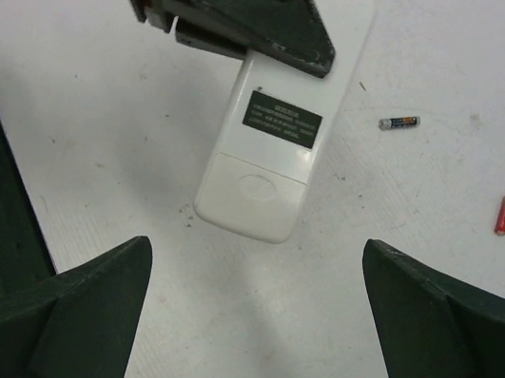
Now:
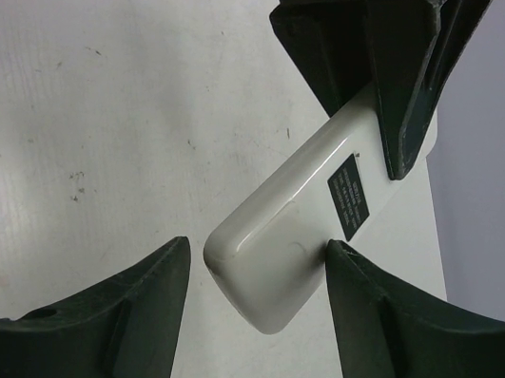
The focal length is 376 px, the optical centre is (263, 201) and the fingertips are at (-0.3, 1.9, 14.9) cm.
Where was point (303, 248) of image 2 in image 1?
[256, 175]
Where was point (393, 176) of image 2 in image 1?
[318, 74]
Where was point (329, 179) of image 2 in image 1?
[244, 121]
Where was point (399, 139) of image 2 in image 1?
[281, 52]
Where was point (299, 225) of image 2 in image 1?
[237, 162]
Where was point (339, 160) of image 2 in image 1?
[245, 103]
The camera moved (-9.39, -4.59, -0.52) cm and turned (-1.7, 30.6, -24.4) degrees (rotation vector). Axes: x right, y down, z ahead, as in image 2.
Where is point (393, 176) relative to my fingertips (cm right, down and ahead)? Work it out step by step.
Same point in image 1: (318, 74)
Lens distortion: small
Without the rotation = (318, 74) rotated by (1.7, -30.6, 24.4) degrees = (170, 49)
Disparity in x = 170 - 393 = -223 px
Pixels from centre = 170 - 263 = -93 px
Depth = (focal length * move right - pixels from centre * move ahead) / disparity = (376 * (-9.39) - (-93) * (-0.52)) / (-223) = (-3530.64 - 48.36) / (-223) = -3579 / (-223) = 16.0 cm
Right of the camera = (x - centre x) * depth / focal length = (393 - 263) * 16.0 / 376 = 5.5 cm
Down from the camera = (y - centre y) * depth / focal length = (176 - 201) * 16.0 / 376 = -1.1 cm
Offset = (right, down, depth) - fingertips = (5.5, -1.1, 16.0) - (-0.3, 1.9, 14.9) = (5.8, -3.0, 1.1) cm
Between the fingers? no
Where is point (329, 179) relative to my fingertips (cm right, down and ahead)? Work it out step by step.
Same point in image 1: (244, 121)
Lens distortion: small
Without the rotation = (244, 121) rotated by (1.7, -30.6, 24.4) degrees = (69, 47)
Disparity in x = 69 - 329 = -260 px
Pixels from centre = 69 - 263 = -194 px
Depth = (focal length * move right - pixels from centre * move ahead) / disparity = (376 * (-9.39) - (-194) * (-0.52)) / (-260) = (-3530.64 - 100.88) / (-260) = -3631.52 / (-260) = 14.0 cm
Right of the camera = (x - centre x) * depth / focal length = (329 - 263) * 14.0 / 376 = 2.5 cm
Down from the camera = (y - centre y) * depth / focal length = (179 - 201) * 14.0 / 376 = -0.8 cm
Offset = (right, down, depth) - fingertips = (2.5, -0.8, 14.0) - (-0.3, 1.9, 14.9) = (2.8, -2.7, -0.9) cm
Between the fingers? no
